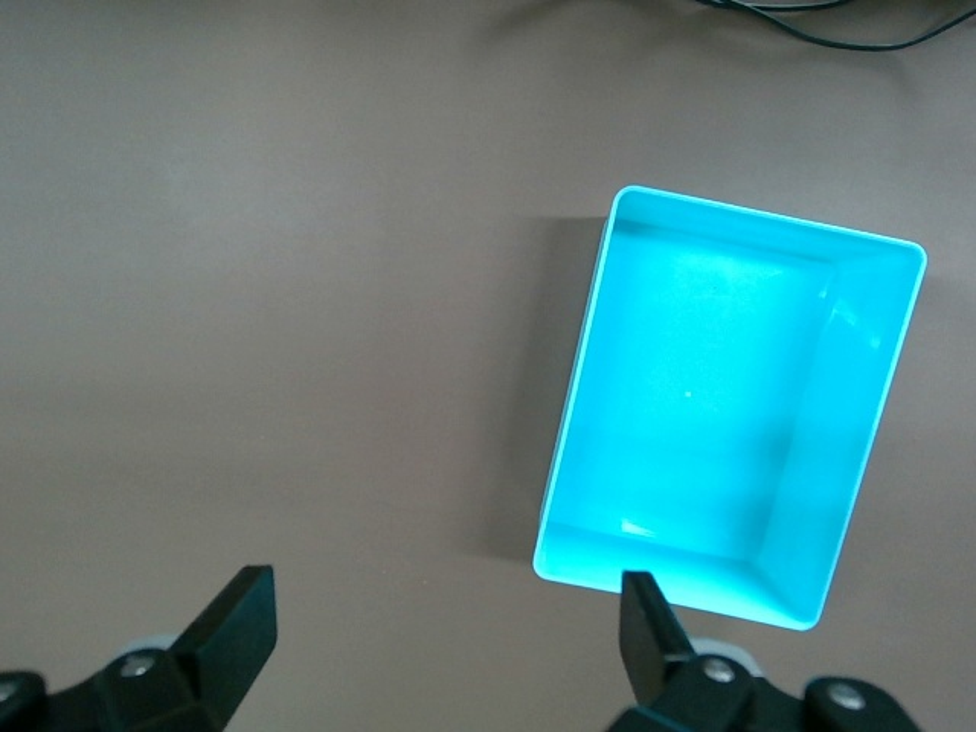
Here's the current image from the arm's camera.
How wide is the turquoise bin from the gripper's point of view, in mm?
248
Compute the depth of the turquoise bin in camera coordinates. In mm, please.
552
